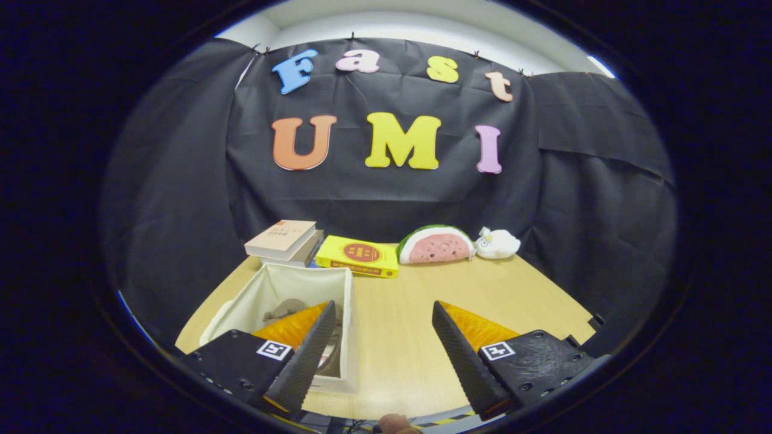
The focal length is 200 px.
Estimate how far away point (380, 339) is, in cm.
34.0
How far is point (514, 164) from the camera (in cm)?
96.0
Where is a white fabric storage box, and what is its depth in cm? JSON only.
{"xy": [315, 285], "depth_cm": 35.9}
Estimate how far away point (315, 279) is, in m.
0.355
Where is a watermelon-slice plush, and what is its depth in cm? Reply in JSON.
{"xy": [438, 243], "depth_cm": 68.1}
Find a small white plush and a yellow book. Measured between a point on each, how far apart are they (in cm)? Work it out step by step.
Small white plush: at (497, 243), depth: about 70.2 cm
Yellow book: at (365, 257), depth: about 63.6 cm
Gap across the image: about 51.5 cm
Depth gap = 70.2 - 63.6 = 6.6 cm
Straight-line distance = sqrt(gap across the image^2 + depth gap^2) = sqrt(51.5^2 + 6.6^2) = 51.9 cm
